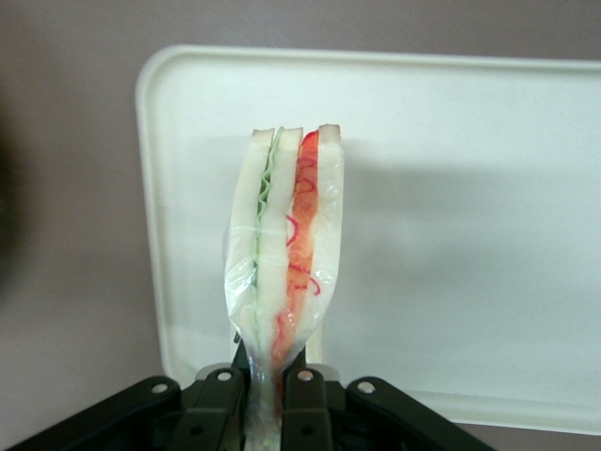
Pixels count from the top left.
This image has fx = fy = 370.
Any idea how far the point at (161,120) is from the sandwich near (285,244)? 16.4 cm.
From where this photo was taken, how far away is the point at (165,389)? 10.8 cm.
